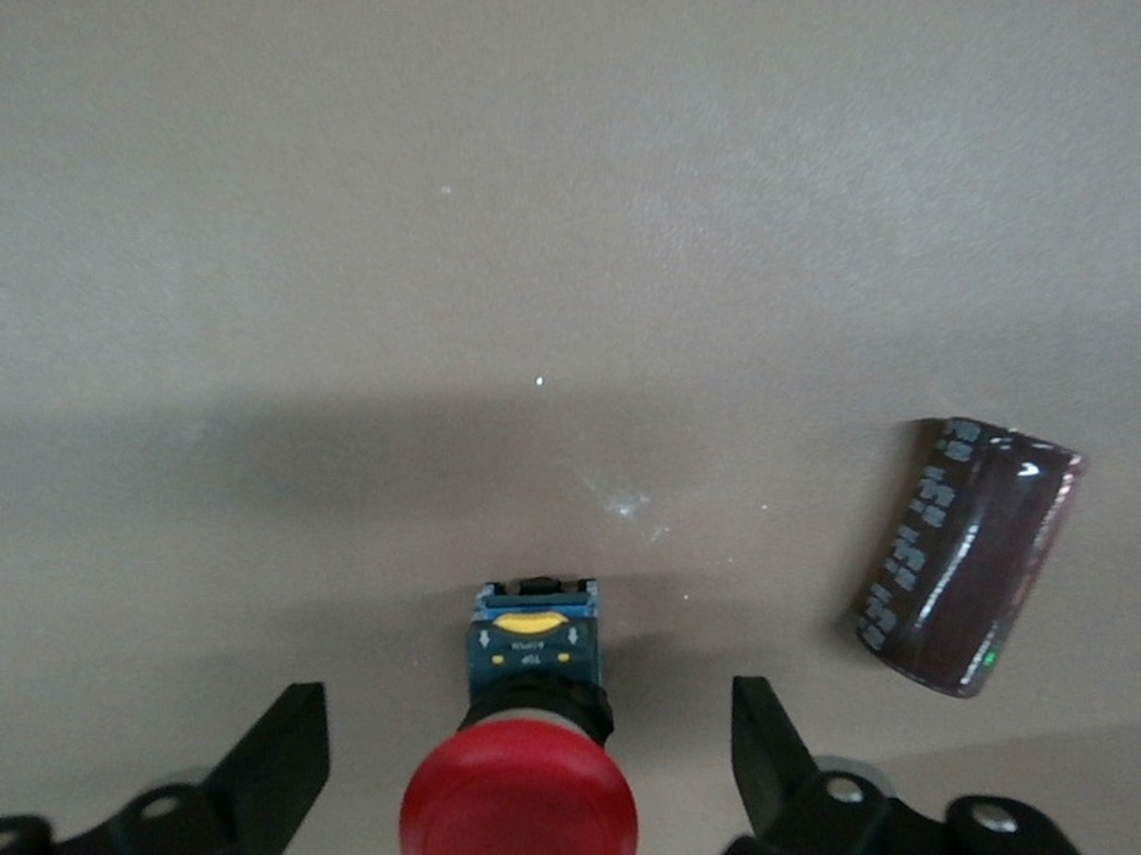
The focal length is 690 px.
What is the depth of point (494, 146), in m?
0.167
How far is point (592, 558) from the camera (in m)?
0.183
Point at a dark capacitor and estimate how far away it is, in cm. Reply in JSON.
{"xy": [968, 553], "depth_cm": 16.1}
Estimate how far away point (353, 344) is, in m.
0.174
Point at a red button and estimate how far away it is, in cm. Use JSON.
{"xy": [519, 813], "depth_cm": 10.7}
